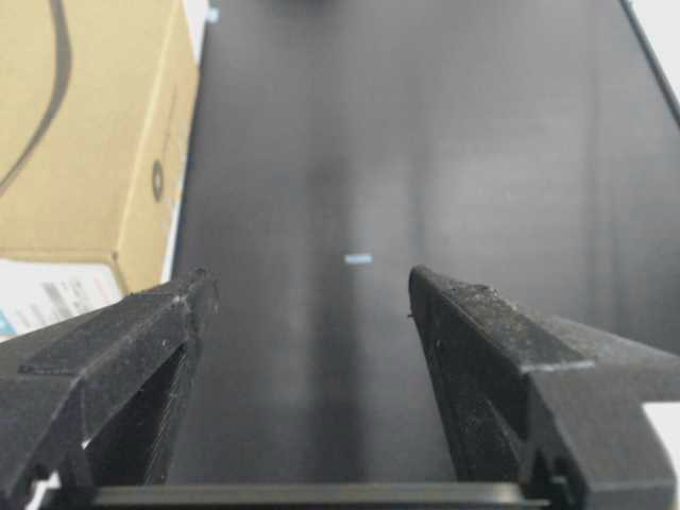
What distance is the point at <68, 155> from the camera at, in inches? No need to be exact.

14 inches

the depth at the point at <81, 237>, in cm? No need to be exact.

31 centimetres

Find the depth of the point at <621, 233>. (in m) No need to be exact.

0.44 metres

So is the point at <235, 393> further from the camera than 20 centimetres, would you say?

yep

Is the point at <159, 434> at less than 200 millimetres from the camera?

yep

